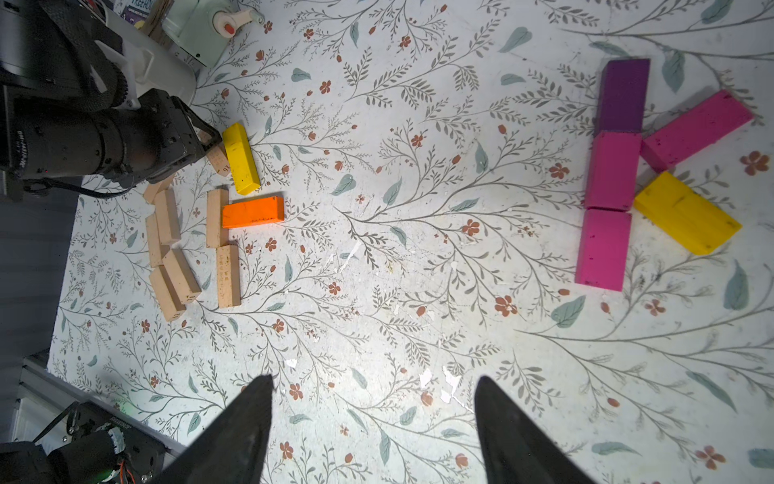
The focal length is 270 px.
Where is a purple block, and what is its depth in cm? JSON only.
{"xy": [623, 94], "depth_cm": 23.0}
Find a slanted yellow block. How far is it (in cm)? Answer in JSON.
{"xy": [686, 211], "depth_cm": 21.0}
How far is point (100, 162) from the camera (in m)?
0.227
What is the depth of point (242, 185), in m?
0.360
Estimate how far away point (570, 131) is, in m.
0.253
